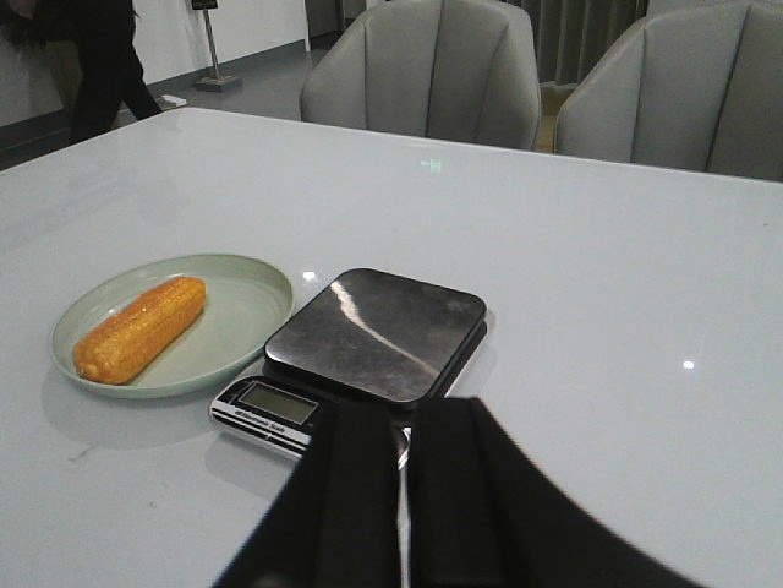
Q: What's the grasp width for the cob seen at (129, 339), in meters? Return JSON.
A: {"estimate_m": 0.044}
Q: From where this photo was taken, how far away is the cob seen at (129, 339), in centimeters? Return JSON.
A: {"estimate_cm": 46.2}
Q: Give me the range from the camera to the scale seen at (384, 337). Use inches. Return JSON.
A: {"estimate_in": 17.7}
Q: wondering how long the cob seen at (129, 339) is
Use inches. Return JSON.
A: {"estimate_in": 5.0}
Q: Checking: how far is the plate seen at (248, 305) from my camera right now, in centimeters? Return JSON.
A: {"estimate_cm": 55.3}
